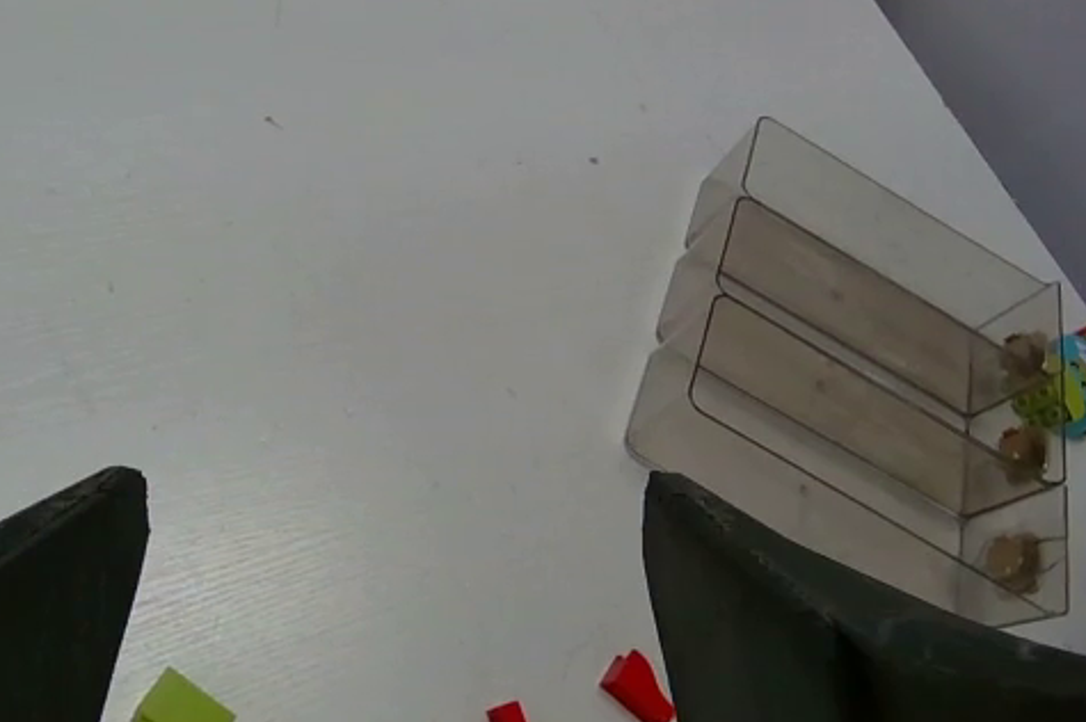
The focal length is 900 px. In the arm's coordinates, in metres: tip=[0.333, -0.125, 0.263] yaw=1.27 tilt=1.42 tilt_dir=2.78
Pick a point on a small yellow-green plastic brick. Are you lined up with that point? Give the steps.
Small yellow-green plastic brick: at (177, 711)
Where the gripper would land, going straight down: (205, 718)
Offset right in the picture ≈ -0.011 m
Offset up in the picture ≈ 0.002 m
Picture right, in the arm's axes = (cos(yaw), sin(yaw)) = (cos(1.27), sin(1.27)) = (0.296, 0.955)
Picture up, in the arm's axes = (-sin(yaw), cos(yaw)) = (-0.955, 0.296)
Move = offset right × picture right + offset up × picture up = -0.011 × (0.296, 0.955) + 0.002 × (-0.955, 0.296) = (-0.005, -0.010) m
Target = tip + move = (0.333, -0.125) + (-0.005, -0.010) = (0.328, -0.135) m
Length of the move = √((-0.005)² + (-0.010)²) = 0.011 m
Lined up (within 0.02 m)? 0.011 < 0.02, so yes
